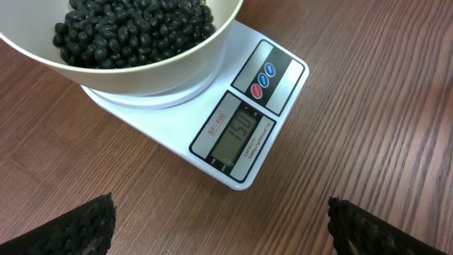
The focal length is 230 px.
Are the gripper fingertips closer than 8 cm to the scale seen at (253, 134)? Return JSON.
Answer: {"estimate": false}
